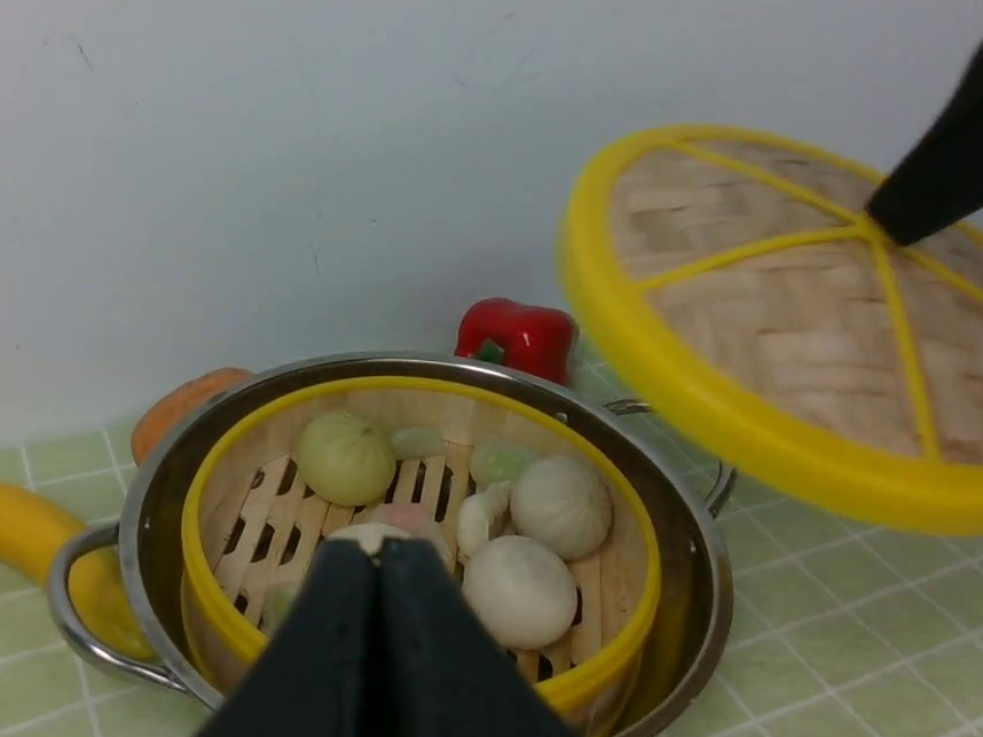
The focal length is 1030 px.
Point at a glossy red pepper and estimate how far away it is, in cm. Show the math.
Position in the image: (520, 331)
Edges: (462, 320), (572, 350)
Apparent size = sqrt((572 - 462)**2 + (350 - 320)**2) = 114 px
Real size ~ 7.1 cm
Depth = focal length * real size / apparent size = 1030 * 7.1 / 114 = 64.1 cm
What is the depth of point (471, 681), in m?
0.085
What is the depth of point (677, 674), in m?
0.413
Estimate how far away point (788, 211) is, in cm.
41.7
